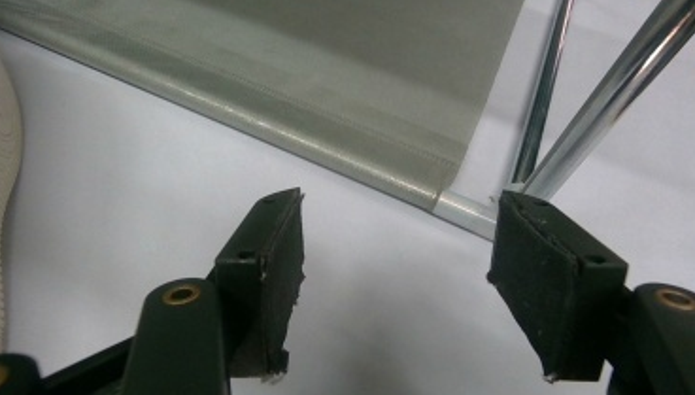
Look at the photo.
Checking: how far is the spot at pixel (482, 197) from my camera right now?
roughly 17.3cm

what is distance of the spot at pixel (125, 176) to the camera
roughly 16.2cm

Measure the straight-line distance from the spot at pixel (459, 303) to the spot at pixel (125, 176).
roughly 13.5cm

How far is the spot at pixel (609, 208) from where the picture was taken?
roughly 17.9cm

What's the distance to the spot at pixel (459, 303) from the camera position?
roughly 14.3cm

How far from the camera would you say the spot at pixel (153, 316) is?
roughly 6.4cm

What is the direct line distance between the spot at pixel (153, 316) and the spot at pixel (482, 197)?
roughly 14.1cm

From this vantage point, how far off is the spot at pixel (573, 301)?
roughly 6.7cm

